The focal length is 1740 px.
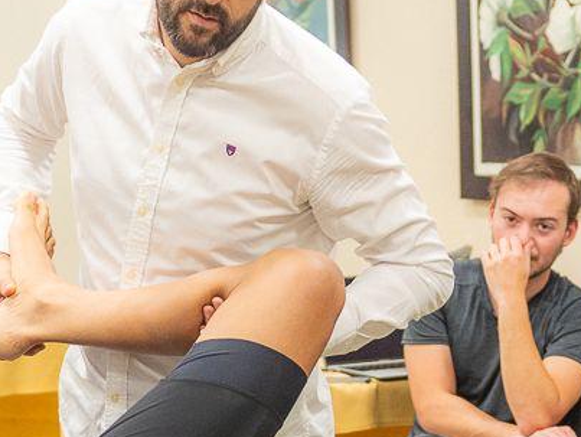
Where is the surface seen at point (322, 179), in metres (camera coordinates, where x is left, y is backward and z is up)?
(-0.04, -2.18, 0.05)

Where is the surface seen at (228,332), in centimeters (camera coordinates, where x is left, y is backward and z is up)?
(7, -203, -13)

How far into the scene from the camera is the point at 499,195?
3.39 meters

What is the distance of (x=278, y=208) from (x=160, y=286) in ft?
0.62

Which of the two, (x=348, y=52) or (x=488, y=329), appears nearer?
(x=488, y=329)

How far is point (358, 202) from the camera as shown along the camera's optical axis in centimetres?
218

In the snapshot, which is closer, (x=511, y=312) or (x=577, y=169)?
(x=511, y=312)

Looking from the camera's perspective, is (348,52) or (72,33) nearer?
(72,33)

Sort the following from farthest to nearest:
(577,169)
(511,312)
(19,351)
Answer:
(577,169)
(511,312)
(19,351)

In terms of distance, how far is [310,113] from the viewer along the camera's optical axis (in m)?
2.15

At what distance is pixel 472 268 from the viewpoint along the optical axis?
3425mm

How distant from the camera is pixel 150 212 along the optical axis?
7.14 ft

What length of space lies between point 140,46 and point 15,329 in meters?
0.39

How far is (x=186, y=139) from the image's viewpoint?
216 cm

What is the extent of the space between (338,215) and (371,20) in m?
2.82

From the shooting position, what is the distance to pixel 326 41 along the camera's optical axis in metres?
5.00

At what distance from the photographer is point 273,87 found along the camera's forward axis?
2149 millimetres

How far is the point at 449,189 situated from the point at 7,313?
8.97 feet

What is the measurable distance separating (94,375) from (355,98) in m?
0.50

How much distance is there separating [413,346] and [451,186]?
1.47m

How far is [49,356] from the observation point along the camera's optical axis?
435 centimetres

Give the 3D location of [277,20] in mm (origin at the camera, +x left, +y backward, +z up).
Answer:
(17, -2221, 251)

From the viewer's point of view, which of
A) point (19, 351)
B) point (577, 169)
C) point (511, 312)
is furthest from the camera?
point (577, 169)
